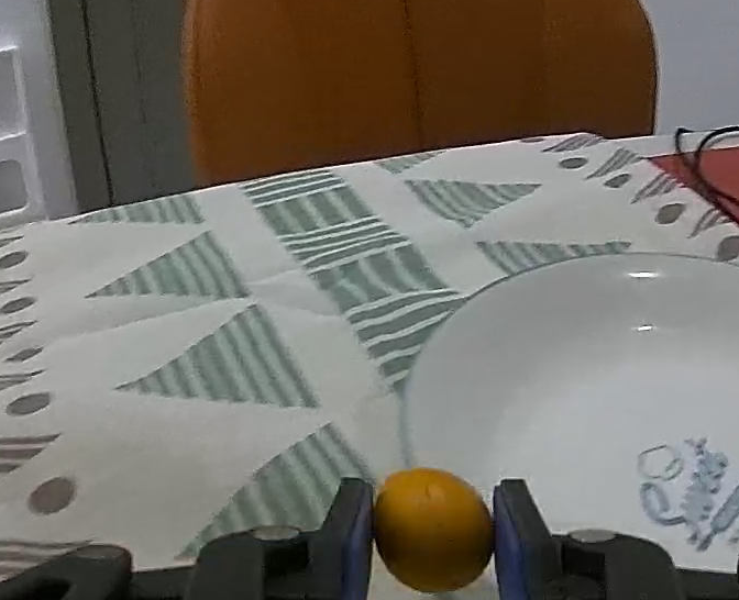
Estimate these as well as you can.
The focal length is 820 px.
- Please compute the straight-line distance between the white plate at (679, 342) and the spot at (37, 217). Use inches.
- approximately 60.1 inches
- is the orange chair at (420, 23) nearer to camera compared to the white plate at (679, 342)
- nope
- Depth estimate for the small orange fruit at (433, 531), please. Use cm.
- approximately 13.4 centimetres
